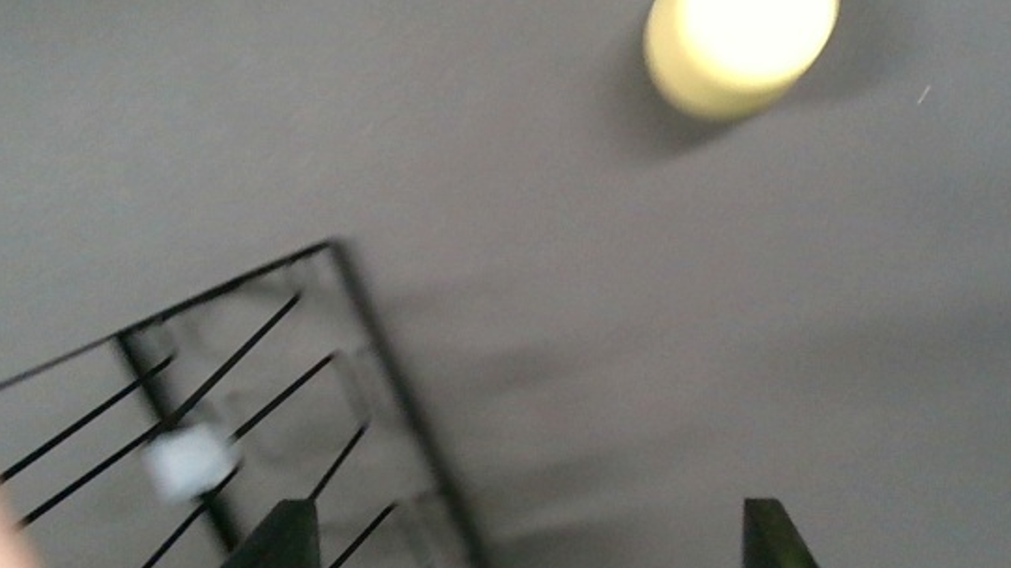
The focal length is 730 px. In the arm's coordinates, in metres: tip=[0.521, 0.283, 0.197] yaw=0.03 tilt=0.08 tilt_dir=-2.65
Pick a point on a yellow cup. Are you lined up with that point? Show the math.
Yellow cup: pixel (742, 15)
Spot straight below the gripper: (567, 324)
Offset right in the picture ≈ 0.070 m
Offset up in the picture ≈ 0.134 m
Picture right, in the arm's axes = (cos(yaw), sin(yaw)) = (cos(0.03), sin(0.03)) = (1.000, 0.030)
Picture up, in the arm's axes = (-sin(yaw), cos(yaw)) = (-0.030, 1.000)
Move = offset right × picture right + offset up × picture up = 0.070 × (1.000, 0.030) + 0.134 × (-0.030, 1.000) = (0.066, 0.136) m
Target = tip + move = (0.521, 0.283) + (0.066, 0.136) = (0.587, 0.419) m
Length of the move = √(0.066² + 0.136²) = 0.151 m
Lined up (within 0.02 m)? 0.151 ≥ 0.02, so no
